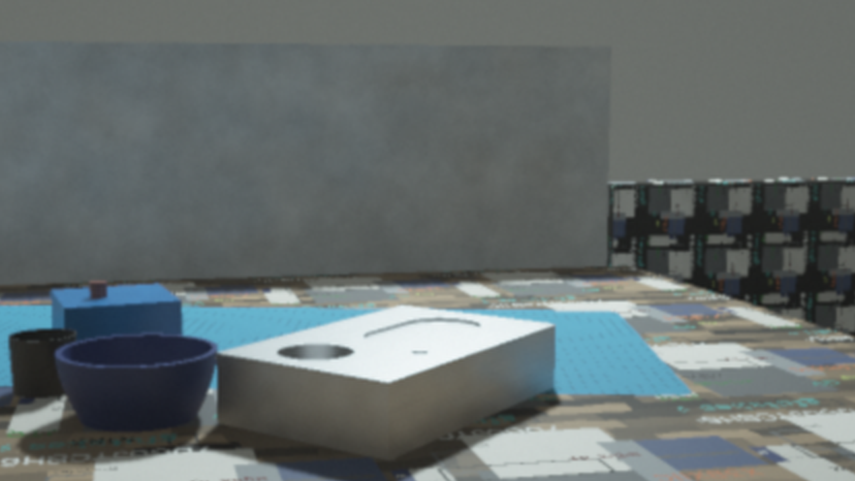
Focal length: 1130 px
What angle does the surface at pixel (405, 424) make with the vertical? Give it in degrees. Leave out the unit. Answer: 0
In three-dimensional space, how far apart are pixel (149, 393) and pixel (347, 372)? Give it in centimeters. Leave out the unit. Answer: 12.1
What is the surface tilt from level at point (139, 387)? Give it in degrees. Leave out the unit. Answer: 77
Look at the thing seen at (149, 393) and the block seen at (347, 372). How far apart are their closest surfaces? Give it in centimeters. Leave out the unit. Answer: 0.4
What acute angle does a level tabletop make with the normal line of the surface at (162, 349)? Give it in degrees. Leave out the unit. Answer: 11
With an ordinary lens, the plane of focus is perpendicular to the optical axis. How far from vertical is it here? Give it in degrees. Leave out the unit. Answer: 7
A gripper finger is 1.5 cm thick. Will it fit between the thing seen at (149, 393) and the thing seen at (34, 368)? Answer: yep
